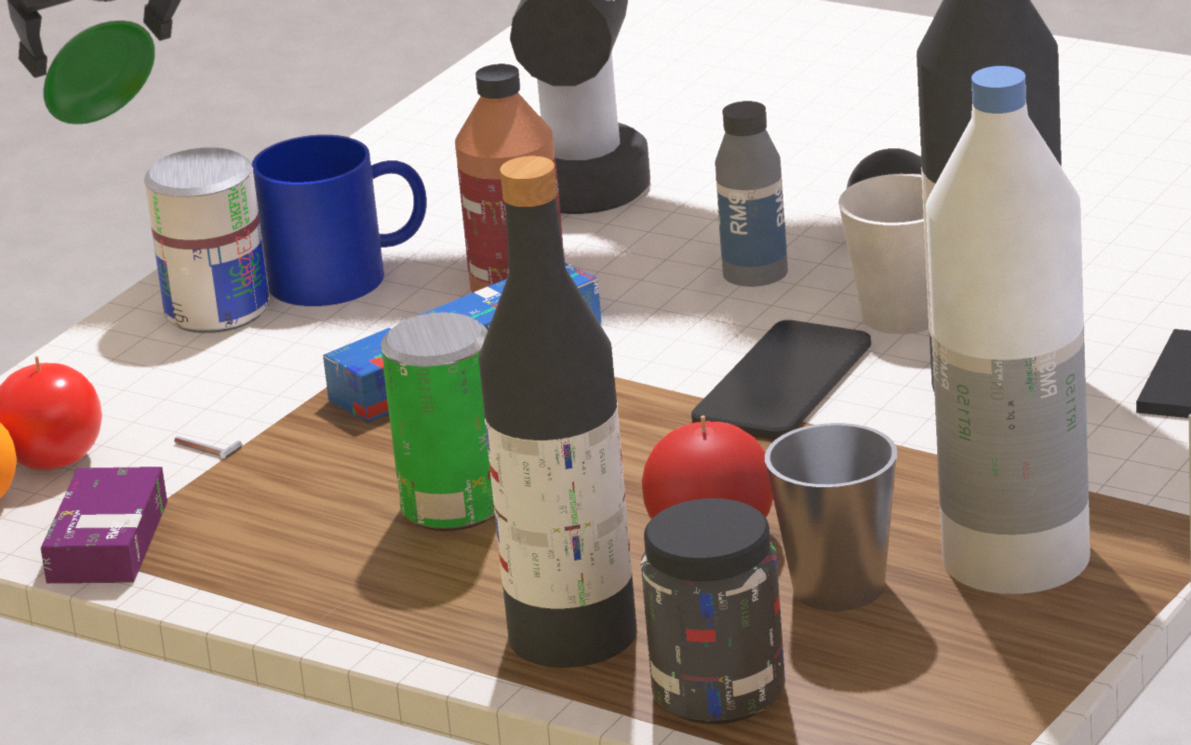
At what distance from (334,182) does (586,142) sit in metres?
0.22

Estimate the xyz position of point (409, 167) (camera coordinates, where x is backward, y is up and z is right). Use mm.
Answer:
(-2728, 143, -129)

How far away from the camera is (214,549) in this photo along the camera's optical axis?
7.951ft

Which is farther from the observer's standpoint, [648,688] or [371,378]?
[371,378]

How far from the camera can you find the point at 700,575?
215.3 centimetres

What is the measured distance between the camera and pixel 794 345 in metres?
2.59

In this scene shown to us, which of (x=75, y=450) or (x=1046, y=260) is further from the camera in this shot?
(x=75, y=450)

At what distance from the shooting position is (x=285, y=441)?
2.54 meters

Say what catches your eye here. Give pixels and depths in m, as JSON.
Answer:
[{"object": "bottle", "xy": [1009, 351], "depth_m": 2.226}, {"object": "cup", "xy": [834, 511], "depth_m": 2.257}]

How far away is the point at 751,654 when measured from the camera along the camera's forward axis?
2.18 metres

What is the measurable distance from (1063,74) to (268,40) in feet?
7.96

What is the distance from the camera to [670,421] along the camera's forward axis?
252.4 cm

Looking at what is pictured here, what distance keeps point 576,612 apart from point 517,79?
0.52 metres

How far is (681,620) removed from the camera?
2.17 metres

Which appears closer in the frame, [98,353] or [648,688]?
[648,688]

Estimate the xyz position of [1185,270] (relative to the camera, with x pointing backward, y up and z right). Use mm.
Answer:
(-2657, 69, 401)

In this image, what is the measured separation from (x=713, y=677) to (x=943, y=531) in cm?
21.2

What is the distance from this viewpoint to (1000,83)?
2187 mm
